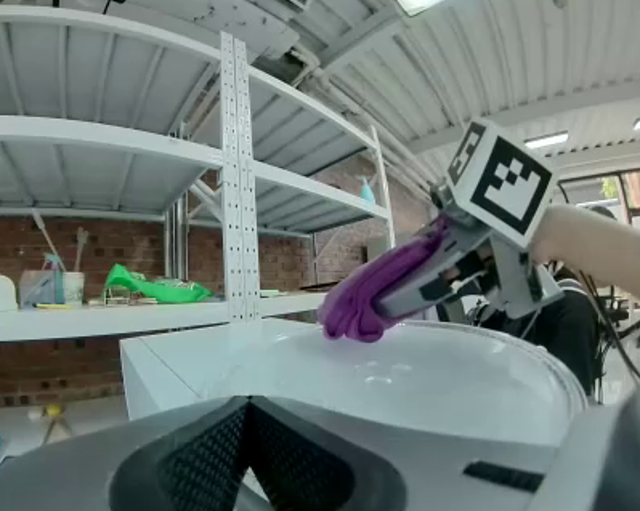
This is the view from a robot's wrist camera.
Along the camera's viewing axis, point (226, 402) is nine centimetres out.
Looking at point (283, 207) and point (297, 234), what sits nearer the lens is point (283, 207).
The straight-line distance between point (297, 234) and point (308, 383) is one hundred fifty-six centimetres.
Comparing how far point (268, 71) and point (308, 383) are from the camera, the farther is point (268, 71).
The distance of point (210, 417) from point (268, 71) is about two hundred seventeen centimetres.
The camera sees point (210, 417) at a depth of seven centimetres.
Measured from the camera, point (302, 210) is one hundred twenty-four centimetres away.
